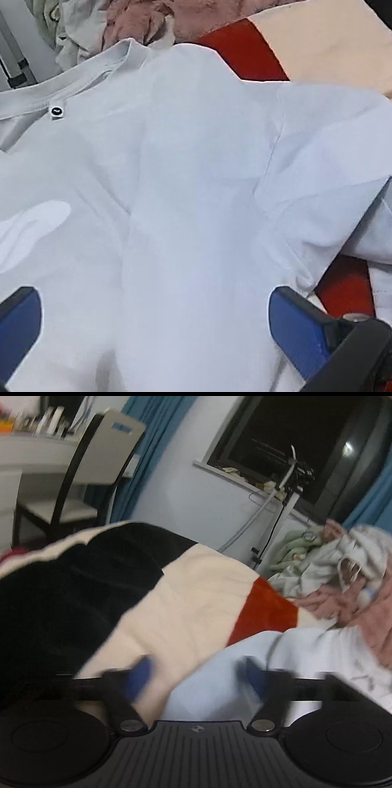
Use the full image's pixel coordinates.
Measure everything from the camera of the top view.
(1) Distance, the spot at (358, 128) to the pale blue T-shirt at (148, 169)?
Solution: About 14.0 centimetres.
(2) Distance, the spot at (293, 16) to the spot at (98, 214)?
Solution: About 30.2 centimetres.
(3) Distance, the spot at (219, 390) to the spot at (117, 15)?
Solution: About 100.7 centimetres.
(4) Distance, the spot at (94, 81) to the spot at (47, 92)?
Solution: About 5.0 centimetres.
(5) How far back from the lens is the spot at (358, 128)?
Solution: The camera is 27.7 centimetres from the spot at (358, 128).
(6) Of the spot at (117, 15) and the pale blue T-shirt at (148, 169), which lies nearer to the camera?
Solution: The pale blue T-shirt at (148, 169), I think.
